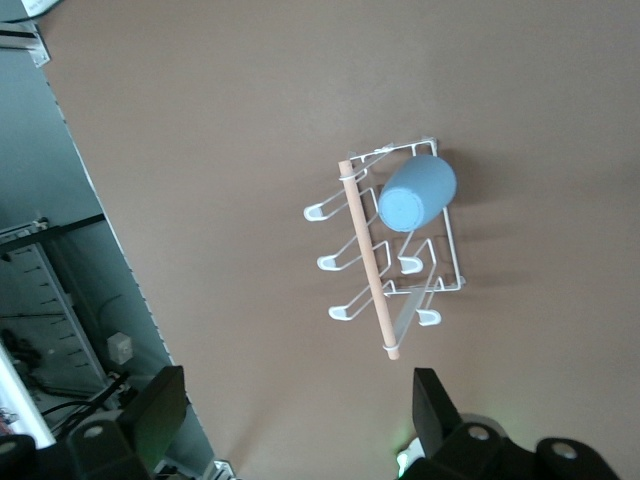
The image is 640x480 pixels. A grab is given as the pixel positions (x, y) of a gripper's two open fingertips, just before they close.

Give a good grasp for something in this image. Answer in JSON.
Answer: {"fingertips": [[320, 191], [331, 222]]}

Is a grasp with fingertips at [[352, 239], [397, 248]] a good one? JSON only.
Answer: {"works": true}

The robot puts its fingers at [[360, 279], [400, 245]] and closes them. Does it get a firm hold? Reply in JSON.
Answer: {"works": true}

